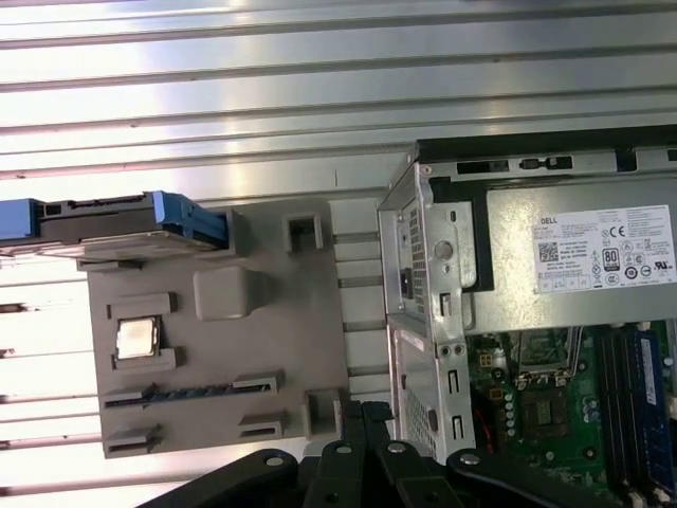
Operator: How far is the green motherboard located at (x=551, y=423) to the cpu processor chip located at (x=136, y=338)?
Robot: 36.3 cm
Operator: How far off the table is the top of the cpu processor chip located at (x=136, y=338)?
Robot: 1.9 cm
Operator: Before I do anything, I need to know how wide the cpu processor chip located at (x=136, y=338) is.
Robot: 3.4 cm
